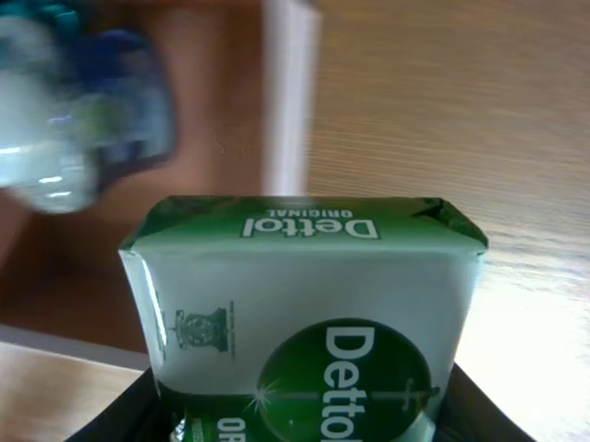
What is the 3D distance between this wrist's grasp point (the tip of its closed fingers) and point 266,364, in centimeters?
3.4

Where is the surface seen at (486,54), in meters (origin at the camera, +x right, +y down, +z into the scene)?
(0.103, -0.090, 0.216)

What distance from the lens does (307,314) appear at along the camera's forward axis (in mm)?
61

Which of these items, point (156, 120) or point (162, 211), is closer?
point (162, 211)

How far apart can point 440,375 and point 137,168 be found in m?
0.198

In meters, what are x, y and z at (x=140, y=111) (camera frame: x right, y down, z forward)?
(-0.081, -0.057, 0.206)

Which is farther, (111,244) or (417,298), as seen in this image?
(111,244)

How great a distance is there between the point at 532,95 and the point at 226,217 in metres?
0.217

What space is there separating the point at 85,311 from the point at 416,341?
26.2 centimetres

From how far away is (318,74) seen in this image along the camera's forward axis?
9.20 inches

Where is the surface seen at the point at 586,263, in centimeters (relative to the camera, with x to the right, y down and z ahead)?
(18.0, 2.6, 24.8)

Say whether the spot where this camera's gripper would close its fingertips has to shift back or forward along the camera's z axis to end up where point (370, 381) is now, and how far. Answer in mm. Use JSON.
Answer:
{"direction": "back", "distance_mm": 30}

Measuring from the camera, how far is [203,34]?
0.235 metres

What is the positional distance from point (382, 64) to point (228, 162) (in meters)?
0.112

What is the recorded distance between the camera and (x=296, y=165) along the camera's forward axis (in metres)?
0.256

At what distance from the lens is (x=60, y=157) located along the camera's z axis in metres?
0.161

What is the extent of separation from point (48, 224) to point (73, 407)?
0.209 meters

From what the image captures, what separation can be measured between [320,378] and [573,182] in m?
0.235

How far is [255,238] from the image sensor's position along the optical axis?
61 mm

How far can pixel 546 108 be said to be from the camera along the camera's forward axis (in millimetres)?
220

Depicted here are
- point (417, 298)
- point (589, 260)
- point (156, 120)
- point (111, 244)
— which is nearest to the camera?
point (417, 298)

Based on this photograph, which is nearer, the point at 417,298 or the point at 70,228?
the point at 417,298

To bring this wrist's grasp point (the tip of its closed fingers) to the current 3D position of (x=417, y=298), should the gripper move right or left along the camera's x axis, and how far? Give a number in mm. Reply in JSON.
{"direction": "right", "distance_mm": 21}

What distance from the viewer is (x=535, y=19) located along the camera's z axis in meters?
0.206

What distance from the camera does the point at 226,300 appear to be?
6.0 centimetres

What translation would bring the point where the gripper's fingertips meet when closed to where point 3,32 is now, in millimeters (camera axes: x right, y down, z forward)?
(-114, -110, 60)

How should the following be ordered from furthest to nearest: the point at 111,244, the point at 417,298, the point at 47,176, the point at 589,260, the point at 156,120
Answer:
the point at 111,244
the point at 589,260
the point at 156,120
the point at 47,176
the point at 417,298
